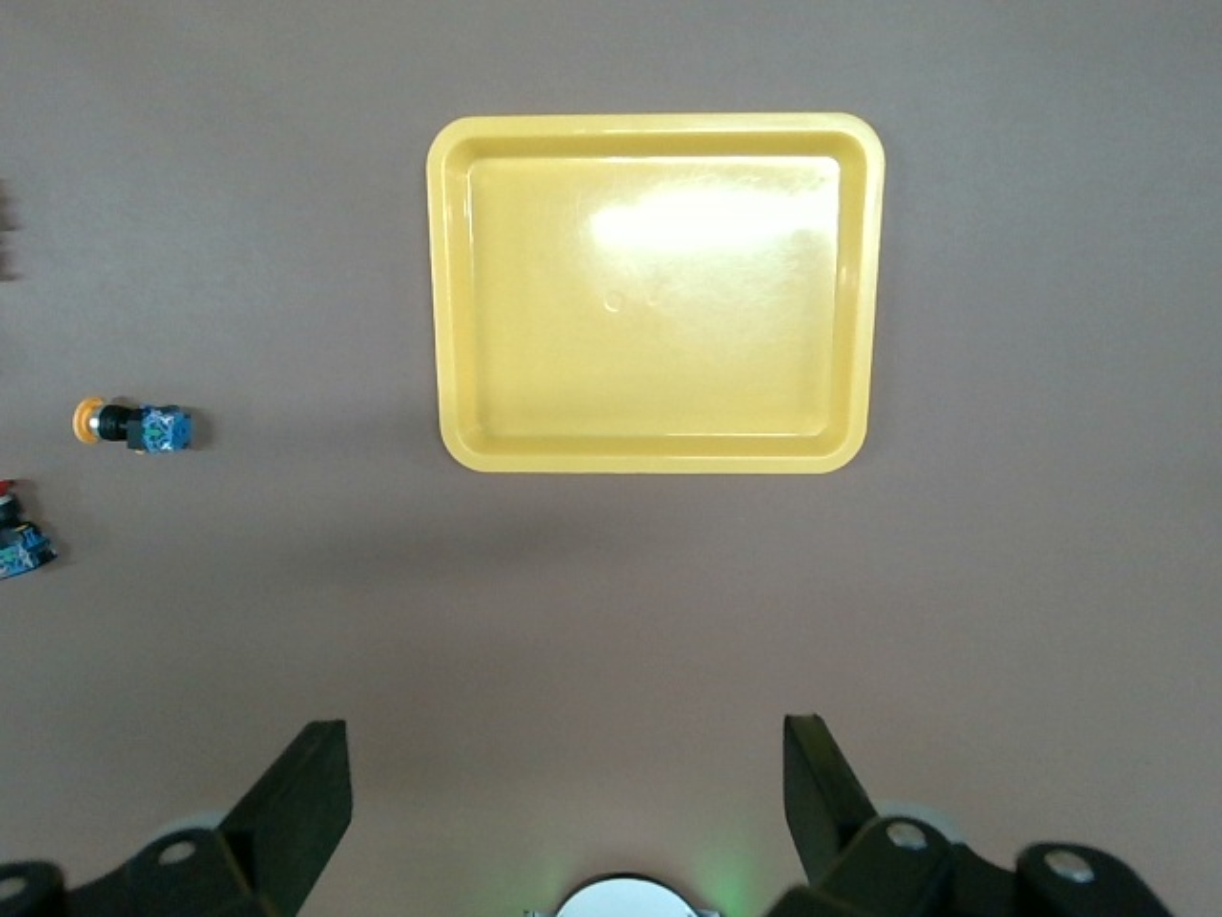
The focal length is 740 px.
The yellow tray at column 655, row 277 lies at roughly 575 millimetres from the camera.
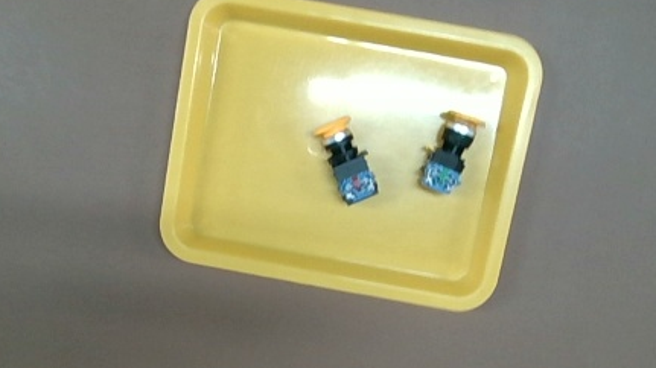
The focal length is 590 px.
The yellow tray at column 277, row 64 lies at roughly 577 millimetres from the camera.
